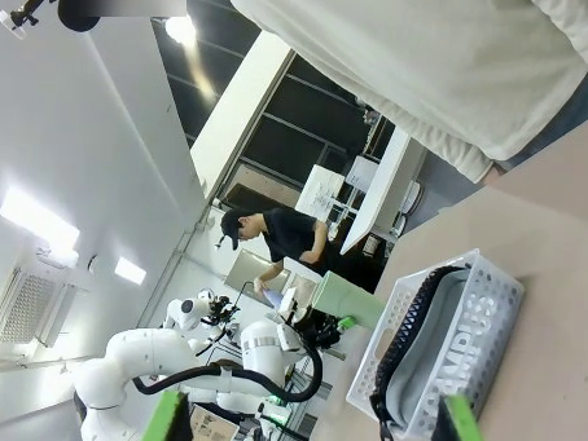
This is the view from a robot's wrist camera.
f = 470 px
When the spot at x=293, y=140 and the spot at x=560, y=182 are compared by camera distance, the farther is the spot at x=293, y=140.
Relative to the spot at x=508, y=133, the spot at x=71, y=164 is further back by 263cm.
Measured from the camera, the farther of the spot at x=251, y=114 and the spot at x=510, y=60 is the spot at x=251, y=114.
Relative to the camera, the spot at x=373, y=1 sits at a depth of 58cm.
The vector from the spot at x=293, y=140 to the spot at x=510, y=60 has a length of 478cm.
The straight-line distance between the spot at x=373, y=1 and the spot at x=508, y=133 is 28cm.
